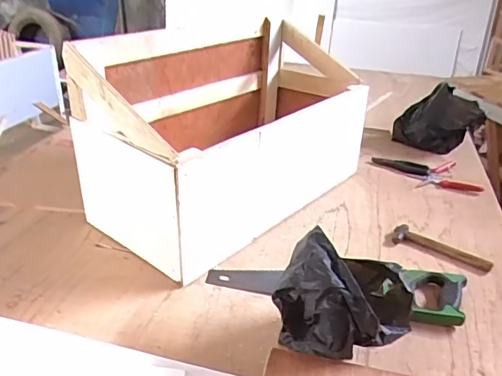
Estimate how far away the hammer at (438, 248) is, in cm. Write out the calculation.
Edges: (392, 231), (493, 263)
Actual span across the line of sight: about 21.1 cm
Span in pixels = sqrt((493 - 392)^2 + (263 - 231)^2) = 106 px
Focal length: about 460 px
Depth = focal length * actual span / span in pixels = 460 * 21.1 / 106 = 91.6 cm
